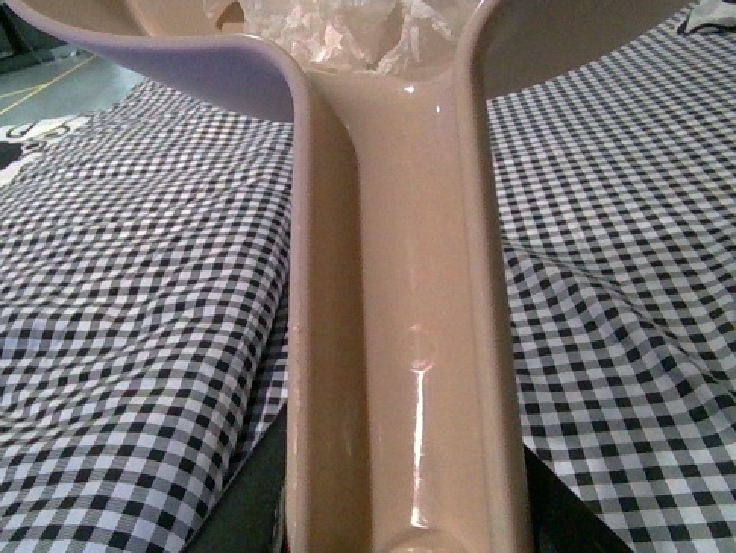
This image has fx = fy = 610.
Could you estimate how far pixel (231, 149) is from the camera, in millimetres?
898 millimetres
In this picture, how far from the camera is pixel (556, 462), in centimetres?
41.2 centimetres
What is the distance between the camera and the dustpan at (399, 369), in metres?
0.094 metres
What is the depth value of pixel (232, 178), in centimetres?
78.9 centimetres
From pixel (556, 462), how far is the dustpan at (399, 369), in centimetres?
35.8 centimetres
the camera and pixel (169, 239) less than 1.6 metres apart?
yes
